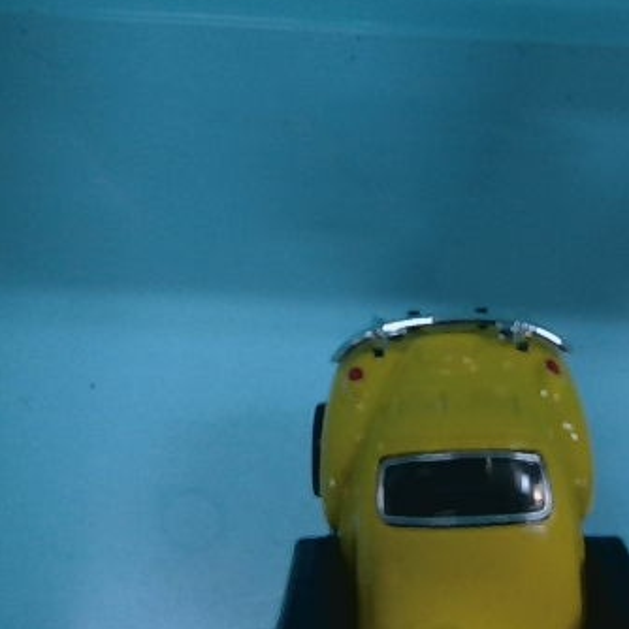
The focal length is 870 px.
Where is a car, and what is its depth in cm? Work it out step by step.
Position in the image: (454, 469)
Edge pixels: (326, 519), (582, 519)
Size in the image = 582 - 326 = 256 px
True size: about 4.1 cm
Distance from the camera = focal length * true size / size in the image = 870 * 4.1 / 256 = 13.9 cm
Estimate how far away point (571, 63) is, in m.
0.19
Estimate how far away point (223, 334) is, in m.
0.20
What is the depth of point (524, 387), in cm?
13.7
